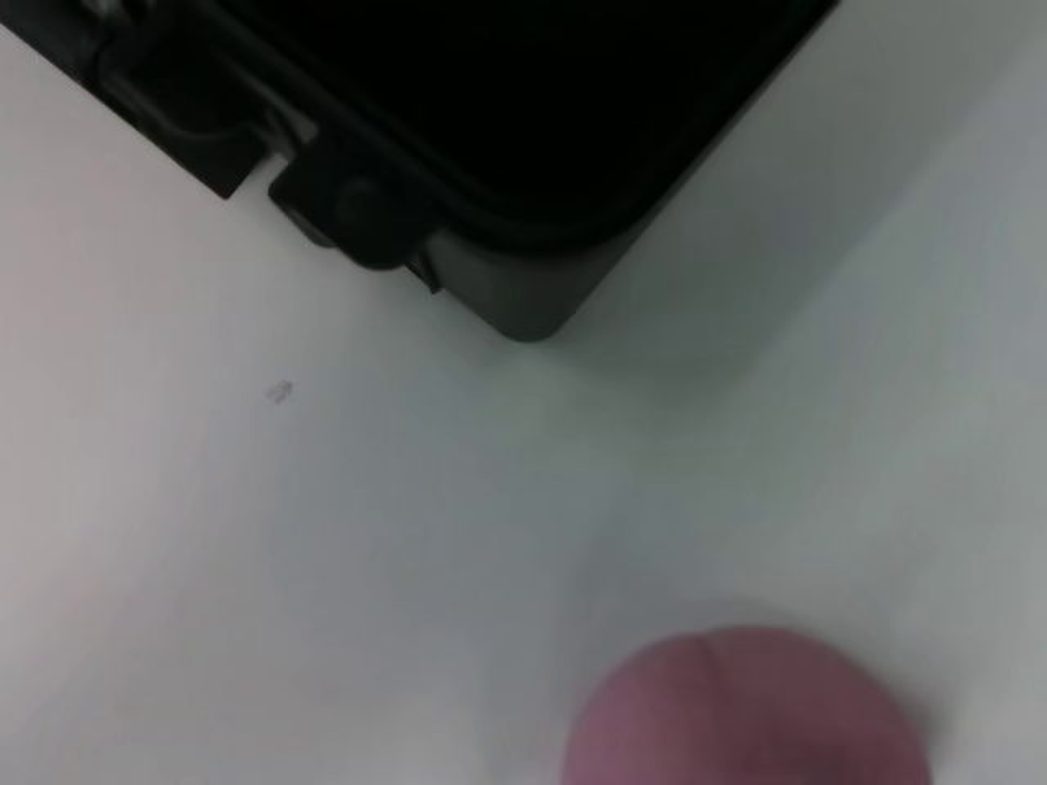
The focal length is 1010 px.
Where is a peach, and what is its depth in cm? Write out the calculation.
Position in the image: (745, 720)
Endpoints: (584, 706), (902, 706)
Span in the image = 902 − 584 = 318 px
Real span ≈ 6.7 cm
Depth = focal length × real span / span in the image = 1010 × 6.7 / 318 = 21.3 cm
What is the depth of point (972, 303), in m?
0.222
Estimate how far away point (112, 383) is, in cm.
21.8
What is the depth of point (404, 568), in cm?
21.5
